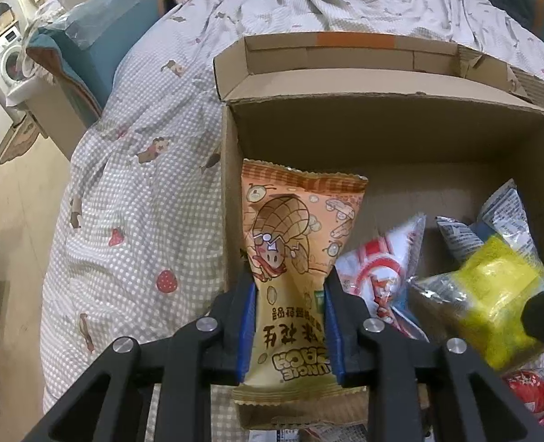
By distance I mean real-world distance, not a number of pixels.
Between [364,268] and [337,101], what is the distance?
10.1 centimetres

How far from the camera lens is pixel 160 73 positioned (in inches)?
15.10

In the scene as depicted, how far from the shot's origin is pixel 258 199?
0.383 feet

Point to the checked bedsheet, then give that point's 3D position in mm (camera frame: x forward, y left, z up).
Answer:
(122,219), at (282, 168, 0)

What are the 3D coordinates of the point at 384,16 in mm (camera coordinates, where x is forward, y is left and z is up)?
(486, -261, 480)

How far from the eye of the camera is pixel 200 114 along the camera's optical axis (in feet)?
1.137

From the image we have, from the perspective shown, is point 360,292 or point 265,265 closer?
point 265,265

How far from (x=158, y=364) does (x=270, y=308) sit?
4.8 cm

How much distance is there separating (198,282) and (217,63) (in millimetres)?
178

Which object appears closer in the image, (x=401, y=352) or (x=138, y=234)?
(x=401, y=352)

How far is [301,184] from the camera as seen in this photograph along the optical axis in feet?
0.380

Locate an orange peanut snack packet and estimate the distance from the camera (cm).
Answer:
(298, 246), 10.6 cm

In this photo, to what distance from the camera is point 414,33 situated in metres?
0.394

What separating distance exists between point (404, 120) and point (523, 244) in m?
0.149

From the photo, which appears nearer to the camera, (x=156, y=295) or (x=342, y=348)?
(x=342, y=348)

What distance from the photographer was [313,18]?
514mm

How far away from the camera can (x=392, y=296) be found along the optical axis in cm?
14.8

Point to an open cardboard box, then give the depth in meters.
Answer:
(394, 123), 0.176 meters

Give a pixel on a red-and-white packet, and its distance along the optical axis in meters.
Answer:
(379, 268), 0.151 meters

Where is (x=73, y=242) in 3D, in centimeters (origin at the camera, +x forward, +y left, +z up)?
(29.6, 26.0, -3.3)

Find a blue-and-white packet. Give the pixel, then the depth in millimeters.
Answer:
[497,214], 183 millimeters

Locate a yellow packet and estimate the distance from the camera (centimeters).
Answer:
[497, 296], 12.3 centimeters

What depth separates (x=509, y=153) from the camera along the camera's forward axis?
0.209 m
